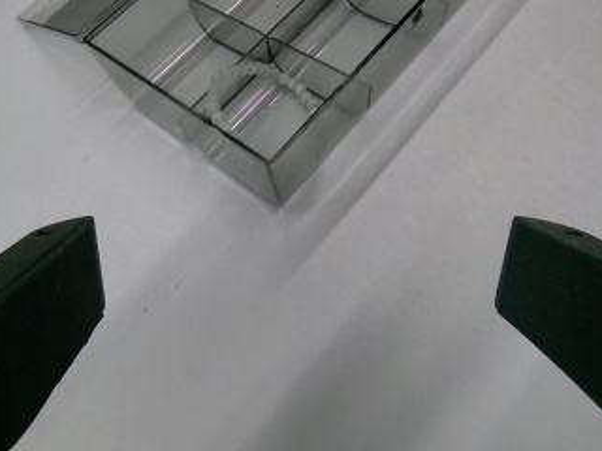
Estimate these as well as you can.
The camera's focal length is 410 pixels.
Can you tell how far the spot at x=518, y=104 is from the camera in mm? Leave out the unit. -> 192
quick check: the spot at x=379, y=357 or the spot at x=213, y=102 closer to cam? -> spot at x=379, y=357
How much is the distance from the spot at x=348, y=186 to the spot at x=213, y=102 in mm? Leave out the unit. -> 88
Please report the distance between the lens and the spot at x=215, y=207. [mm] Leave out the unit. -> 191
